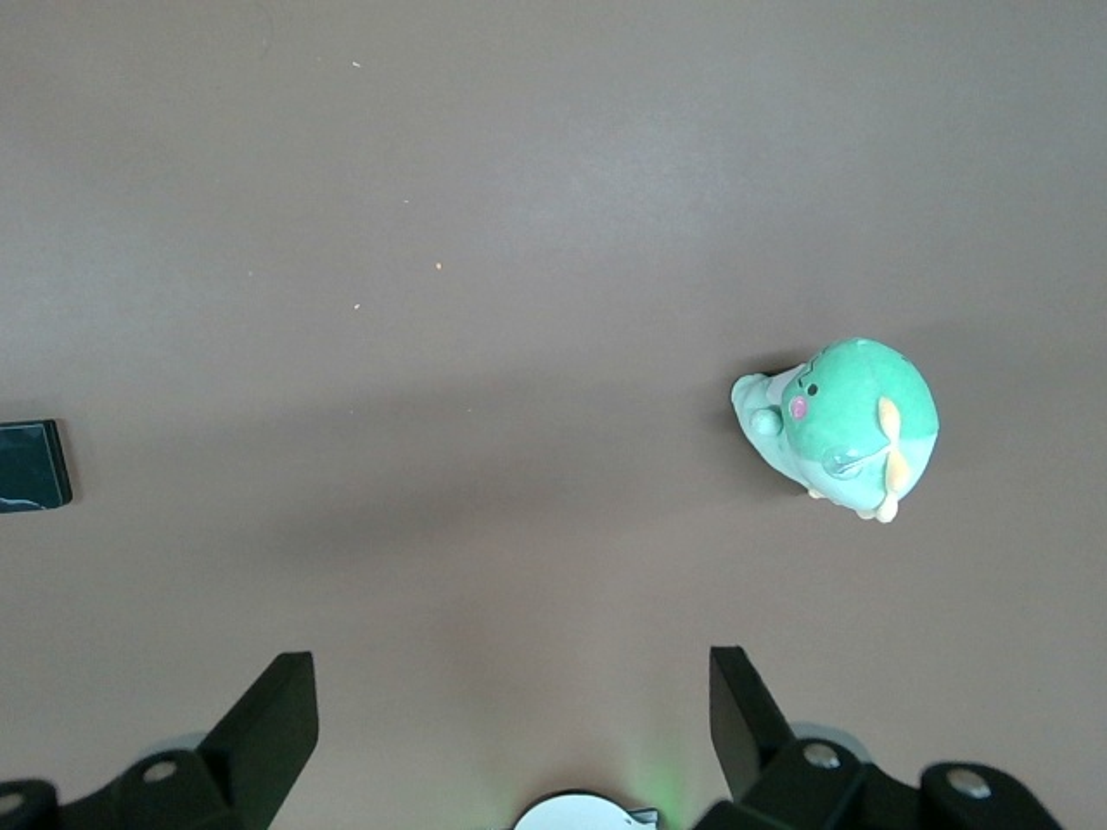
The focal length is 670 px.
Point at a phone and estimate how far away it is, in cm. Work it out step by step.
Pixel: (33, 467)
Opposite edges: (30, 420), (37, 510)
Span in pixels = sqrt((37 - 30)^2 + (510 - 420)^2) = 90 px
Real span ≈ 8.6 cm
Distance from the camera = focal length * real span / span in pixels = 670 * 8.6 / 90 = 64.0 cm
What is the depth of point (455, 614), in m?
0.671
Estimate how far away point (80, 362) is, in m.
0.613
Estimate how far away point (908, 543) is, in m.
0.658
